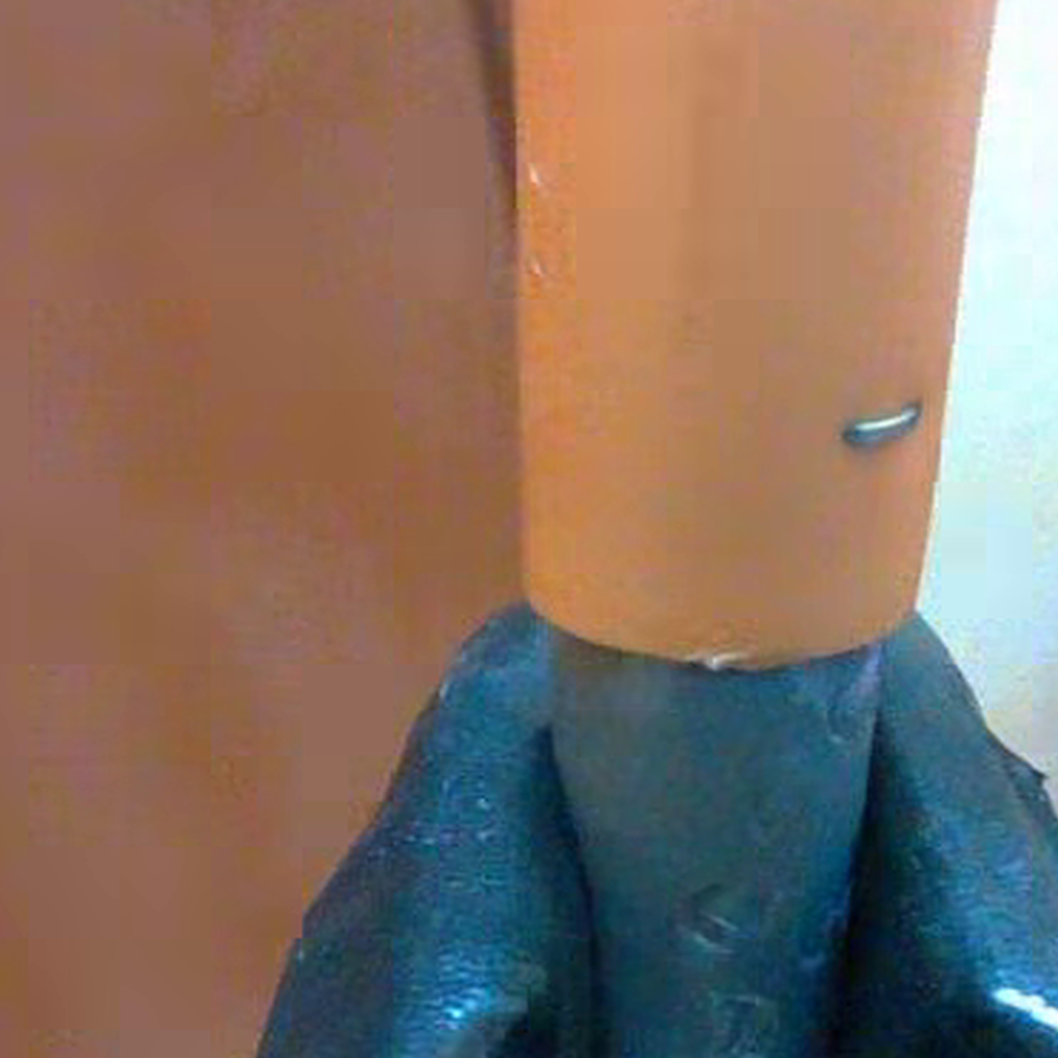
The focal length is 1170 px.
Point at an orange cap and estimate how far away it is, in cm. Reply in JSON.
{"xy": [751, 275], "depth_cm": 5.5}
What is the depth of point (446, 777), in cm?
7.0
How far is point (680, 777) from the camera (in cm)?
6.4
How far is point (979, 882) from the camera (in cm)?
6.4
